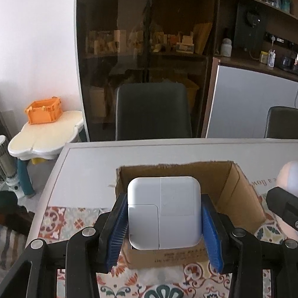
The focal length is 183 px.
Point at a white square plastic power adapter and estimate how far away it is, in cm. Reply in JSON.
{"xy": [164, 213], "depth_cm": 9.6}
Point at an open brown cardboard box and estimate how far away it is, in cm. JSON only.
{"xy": [237, 187], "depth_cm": 34.0}
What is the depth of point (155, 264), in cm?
29.1
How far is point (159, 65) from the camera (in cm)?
111.8
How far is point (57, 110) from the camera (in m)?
1.277
